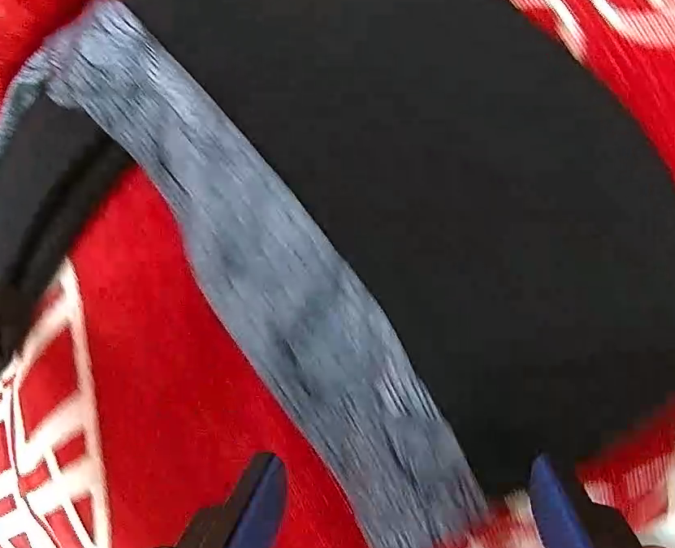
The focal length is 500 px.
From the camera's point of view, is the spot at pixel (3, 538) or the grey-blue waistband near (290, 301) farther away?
the spot at pixel (3, 538)
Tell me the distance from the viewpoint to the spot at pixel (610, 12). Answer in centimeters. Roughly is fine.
approx. 14cm
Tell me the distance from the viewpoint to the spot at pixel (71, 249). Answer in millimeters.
approx. 245mm
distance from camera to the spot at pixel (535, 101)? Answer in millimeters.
approx. 144mm
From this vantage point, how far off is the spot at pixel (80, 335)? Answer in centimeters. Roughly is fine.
approx. 23cm
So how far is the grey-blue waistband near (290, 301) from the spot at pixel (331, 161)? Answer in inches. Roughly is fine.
approx. 2in
